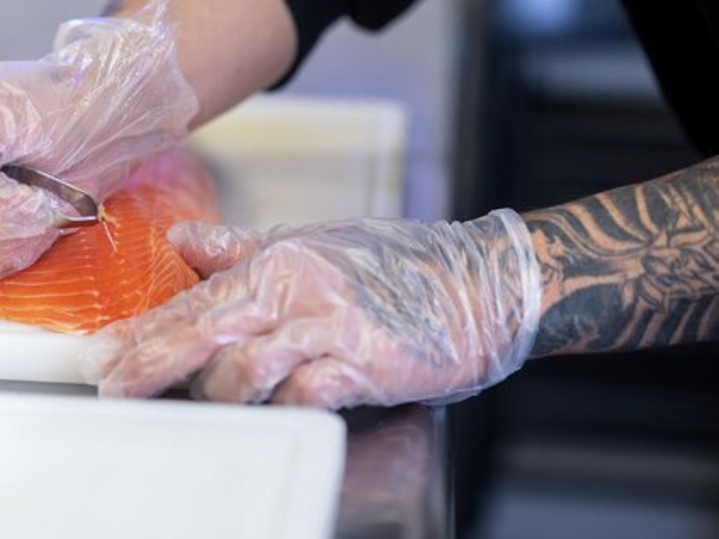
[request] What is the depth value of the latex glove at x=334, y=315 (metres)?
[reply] In this image, the depth of the latex glove at x=334, y=315 is roughly 1.04 m.
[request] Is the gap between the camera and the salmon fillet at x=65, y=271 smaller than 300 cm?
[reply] yes
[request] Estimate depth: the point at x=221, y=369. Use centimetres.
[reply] The estimated depth of the point at x=221, y=369 from the camera is 104 cm.
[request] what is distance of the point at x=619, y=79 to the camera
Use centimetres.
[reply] Seen from the camera, the point at x=619, y=79 lies at a depth of 173 cm.
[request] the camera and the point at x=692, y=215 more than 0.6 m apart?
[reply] yes
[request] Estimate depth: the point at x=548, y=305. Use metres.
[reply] The z-distance from the camera to the point at x=548, y=305 is 1.08 m.
